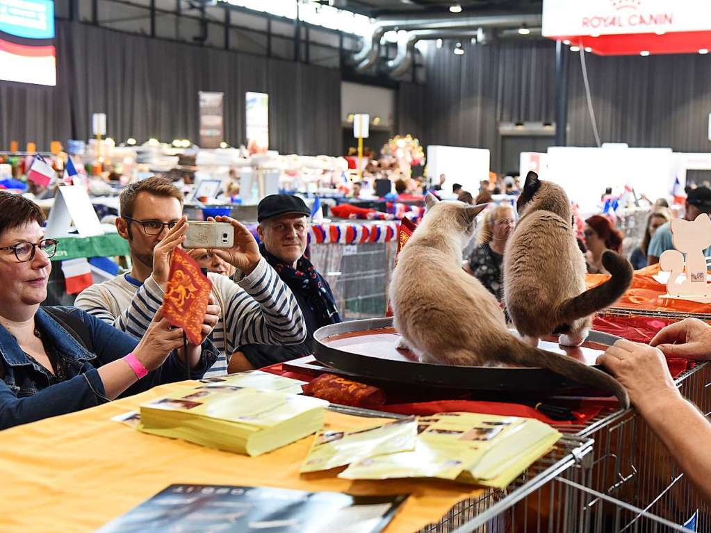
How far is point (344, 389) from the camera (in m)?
1.383
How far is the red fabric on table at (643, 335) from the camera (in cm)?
229.7
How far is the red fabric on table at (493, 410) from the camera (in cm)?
127.6
